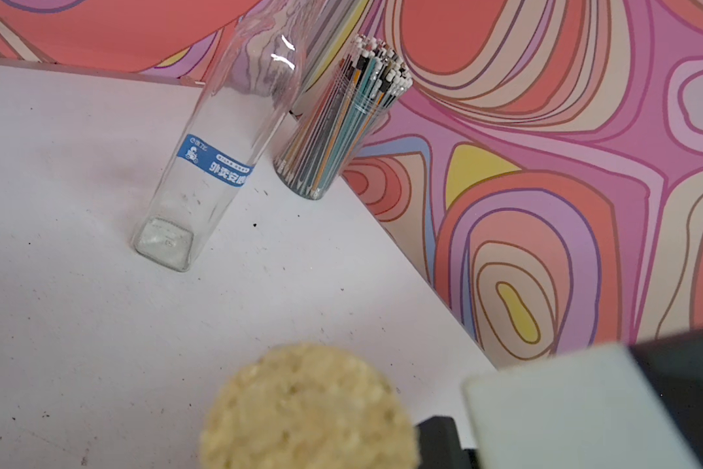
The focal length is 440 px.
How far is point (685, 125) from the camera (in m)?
0.502
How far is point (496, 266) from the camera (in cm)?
65.3
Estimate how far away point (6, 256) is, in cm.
30.9
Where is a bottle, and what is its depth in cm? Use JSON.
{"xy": [250, 91], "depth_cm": 28.6}
